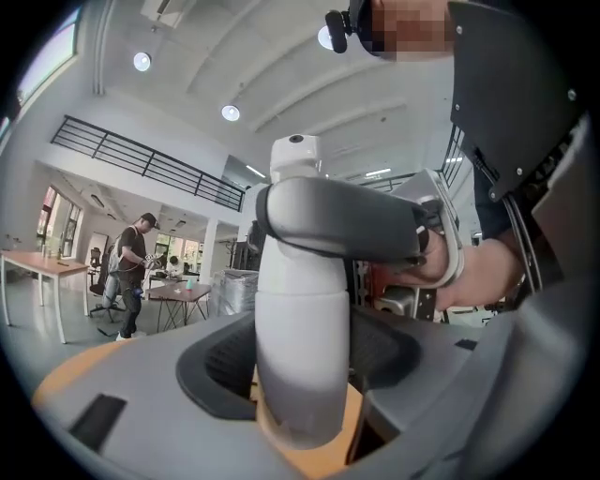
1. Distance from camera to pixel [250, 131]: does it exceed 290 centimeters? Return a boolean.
True
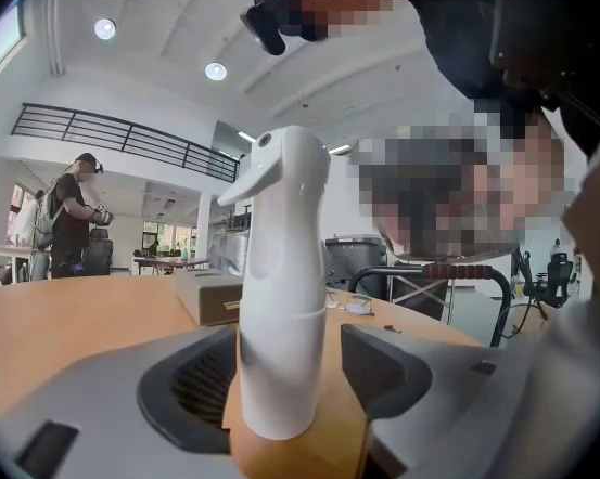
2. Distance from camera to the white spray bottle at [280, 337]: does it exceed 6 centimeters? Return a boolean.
True
